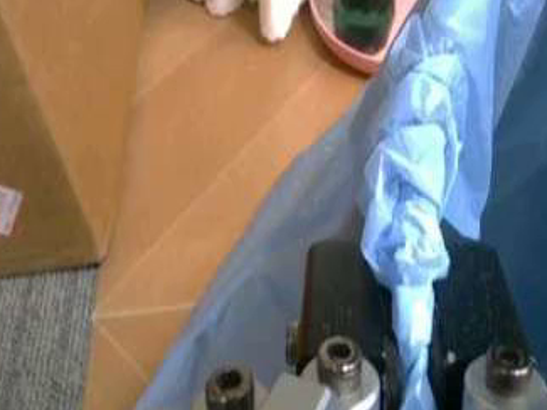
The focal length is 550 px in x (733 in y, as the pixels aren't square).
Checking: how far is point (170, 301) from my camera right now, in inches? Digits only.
21.0
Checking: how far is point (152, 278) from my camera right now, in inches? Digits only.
21.5
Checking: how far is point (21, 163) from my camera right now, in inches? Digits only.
18.1
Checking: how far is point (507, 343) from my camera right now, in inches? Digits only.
3.5
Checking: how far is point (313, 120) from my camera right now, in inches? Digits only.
25.2
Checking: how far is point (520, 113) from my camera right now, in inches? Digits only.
7.1
